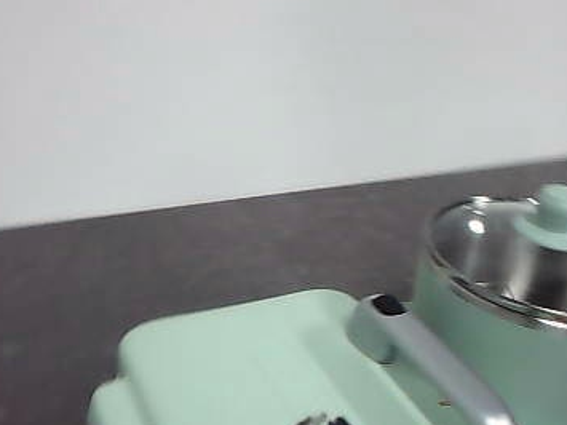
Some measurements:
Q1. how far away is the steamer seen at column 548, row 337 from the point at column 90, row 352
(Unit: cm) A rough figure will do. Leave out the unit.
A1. 34

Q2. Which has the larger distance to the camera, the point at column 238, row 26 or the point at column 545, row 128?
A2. point at column 545, row 128

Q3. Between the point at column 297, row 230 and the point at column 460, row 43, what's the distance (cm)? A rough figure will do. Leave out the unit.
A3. 32

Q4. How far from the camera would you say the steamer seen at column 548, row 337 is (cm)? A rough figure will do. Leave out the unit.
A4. 39

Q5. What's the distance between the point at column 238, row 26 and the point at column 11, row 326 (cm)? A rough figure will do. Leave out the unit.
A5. 37

